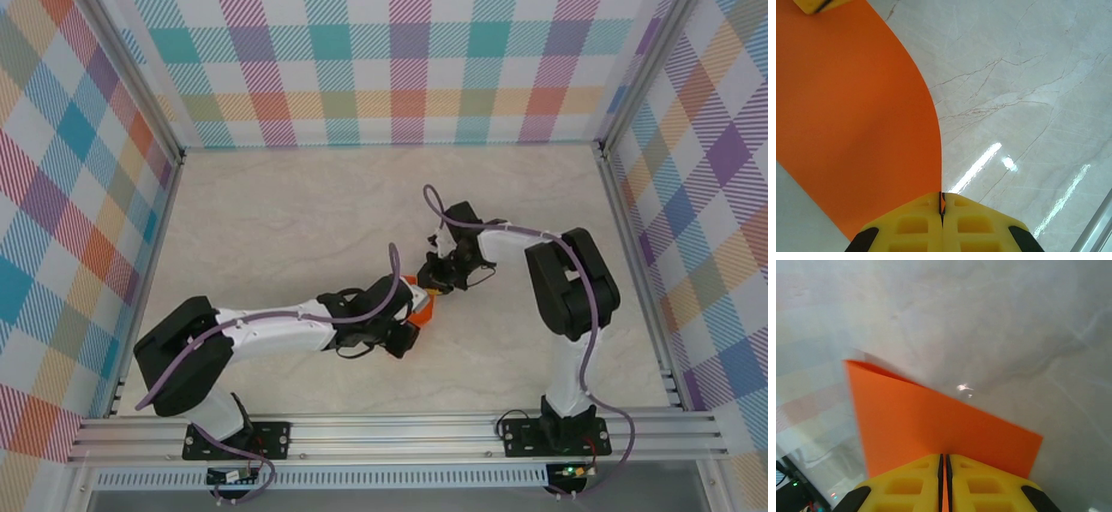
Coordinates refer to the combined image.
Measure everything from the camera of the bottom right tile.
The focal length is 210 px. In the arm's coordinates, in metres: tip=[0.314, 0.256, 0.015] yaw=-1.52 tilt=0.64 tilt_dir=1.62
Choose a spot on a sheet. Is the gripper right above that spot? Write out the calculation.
Sheet: pixel (933, 418)
Spot straight below the gripper: (948, 460)
Error right in the picture: about -0.007 m
Error up in the picture: about 0.022 m
Picture right, in the arm's axes = (cos(yaw), sin(yaw)) = (cos(-1.52), sin(-1.52)) = (0.051, -0.999)
Picture up, in the arm's axes = (-sin(yaw), cos(yaw)) = (0.999, 0.051)
Move = error right * picture right + error up * picture up = -0.007 * (0.051, -0.999) + 0.022 * (0.999, 0.051) = (0.022, 0.008) m
Goal = tip + move = (0.314, 0.256) + (0.022, 0.008) = (0.336, 0.264) m
Length of the move = sqrt(0.022^2 + 0.008^2) = 0.023 m
Lined up (within 0.02 m)? 0.023 >= 0.02, so no
